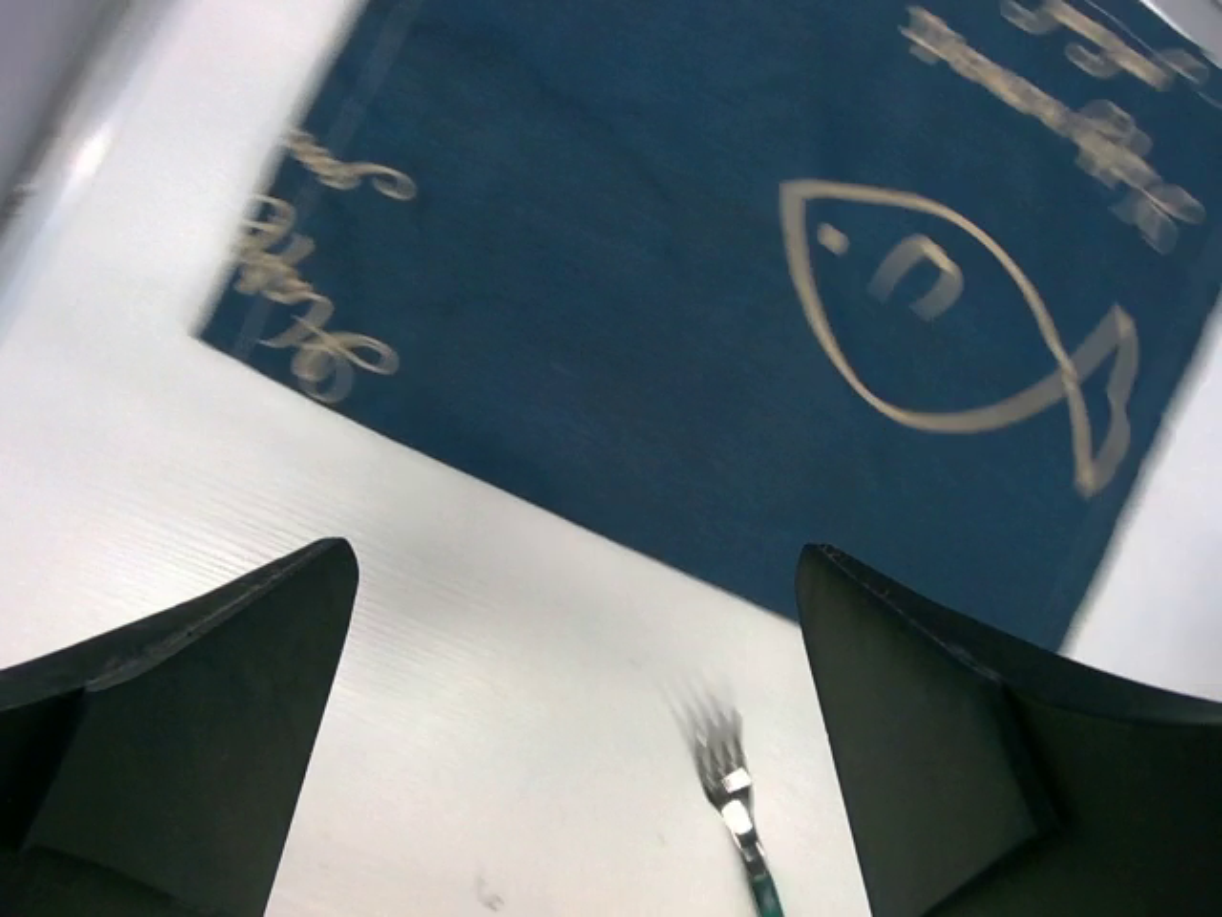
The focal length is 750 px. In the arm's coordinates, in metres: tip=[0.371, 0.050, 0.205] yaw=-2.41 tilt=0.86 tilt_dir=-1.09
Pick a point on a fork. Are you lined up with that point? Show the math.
Fork: at (715, 726)
Going straight down, the gripper lands at: (474, 485)
Error right in the picture ≈ 0.117 m
Error up in the picture ≈ -0.121 m
Picture right, in the arm's axes = (cos(yaw), sin(yaw)) = (cos(-2.41), sin(-2.41)) = (-0.744, -0.668)
Picture up, in the arm's axes = (-sin(yaw), cos(yaw)) = (0.668, -0.744)
Move = error right × picture right + error up × picture up = 0.117 × (-0.744, -0.668) + (-0.121) × (0.668, -0.744) = (-0.168, 0.012) m
Goal = tip + move = (0.371, 0.050) + (-0.168, 0.012) = (0.203, 0.062) m
Distance to move = √((-0.168)² + 0.012²) = 0.168 m
Lined up (within 0.02 m)? 0.168 ≥ 0.02, so no
